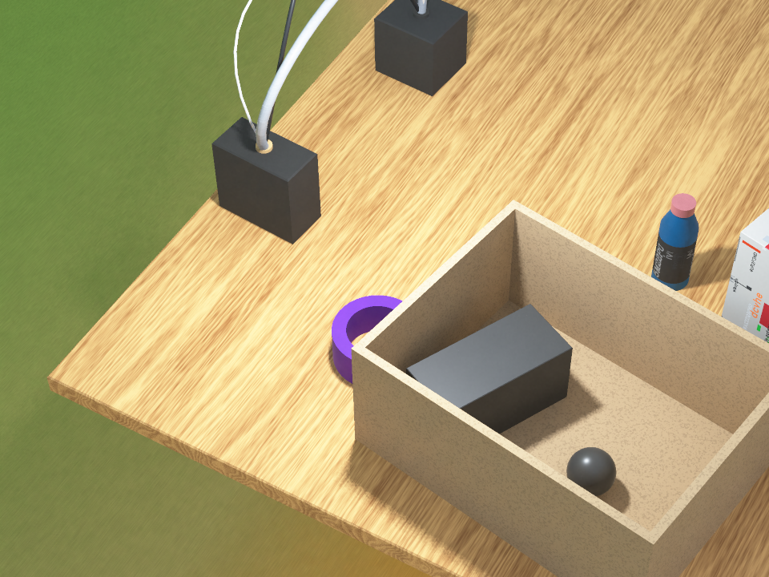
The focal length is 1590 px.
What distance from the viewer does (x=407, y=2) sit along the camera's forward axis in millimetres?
2278

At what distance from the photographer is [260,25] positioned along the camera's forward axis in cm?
339.4

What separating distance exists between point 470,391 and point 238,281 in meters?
0.400

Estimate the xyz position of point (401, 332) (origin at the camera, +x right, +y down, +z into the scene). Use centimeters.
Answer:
(2.0, 5.0, 182.2)

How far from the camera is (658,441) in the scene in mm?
1881

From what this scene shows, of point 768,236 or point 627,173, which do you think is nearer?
point 768,236

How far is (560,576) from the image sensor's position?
1759 mm

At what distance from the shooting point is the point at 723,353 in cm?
180.8

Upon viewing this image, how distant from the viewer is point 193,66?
10.853 ft

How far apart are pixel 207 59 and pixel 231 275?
4.416 feet

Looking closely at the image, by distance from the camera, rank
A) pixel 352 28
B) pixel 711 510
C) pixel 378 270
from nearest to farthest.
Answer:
pixel 711 510 < pixel 378 270 < pixel 352 28

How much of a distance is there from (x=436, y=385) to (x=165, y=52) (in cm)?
171.6

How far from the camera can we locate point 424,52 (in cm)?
224.0

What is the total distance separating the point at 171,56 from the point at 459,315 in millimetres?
1587

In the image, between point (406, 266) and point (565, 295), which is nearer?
point (565, 295)

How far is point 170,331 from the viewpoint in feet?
6.581

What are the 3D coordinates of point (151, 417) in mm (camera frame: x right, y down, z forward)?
(-281, 155, 1917)

